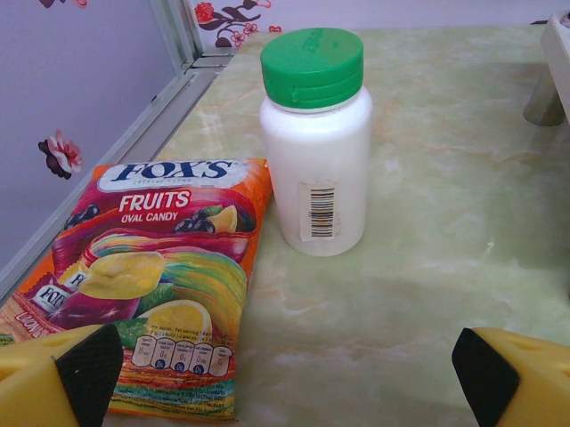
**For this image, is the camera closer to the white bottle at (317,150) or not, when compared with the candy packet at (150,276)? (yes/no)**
yes

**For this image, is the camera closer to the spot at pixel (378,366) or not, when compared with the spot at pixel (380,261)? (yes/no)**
yes

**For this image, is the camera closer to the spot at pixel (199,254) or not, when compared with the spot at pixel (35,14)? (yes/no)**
yes

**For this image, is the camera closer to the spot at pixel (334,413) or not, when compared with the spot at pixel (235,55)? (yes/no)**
yes

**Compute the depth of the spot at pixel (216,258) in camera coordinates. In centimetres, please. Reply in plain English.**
The spot at pixel (216,258) sits about 16.9 cm away.

